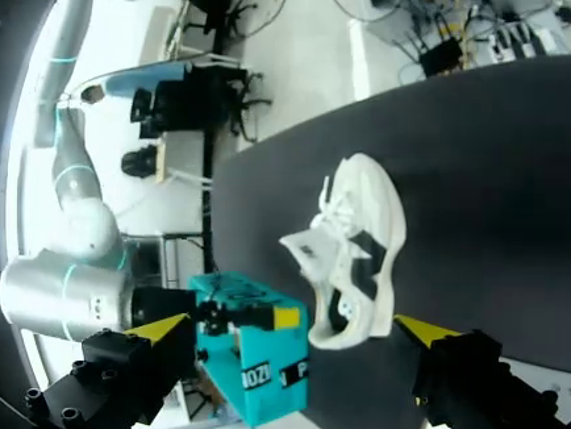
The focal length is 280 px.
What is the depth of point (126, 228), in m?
2.74
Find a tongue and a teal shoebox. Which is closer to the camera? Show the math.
Tongue: at (313, 248), depth ≈ 34.3 cm
Teal shoebox: at (255, 365), depth ≈ 49.1 cm
Comparison: 34.3 < 49.1
Closer to the camera: tongue
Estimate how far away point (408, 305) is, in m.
0.37
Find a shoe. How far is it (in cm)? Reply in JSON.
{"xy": [349, 248], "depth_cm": 36.4}
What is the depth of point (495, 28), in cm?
63.4
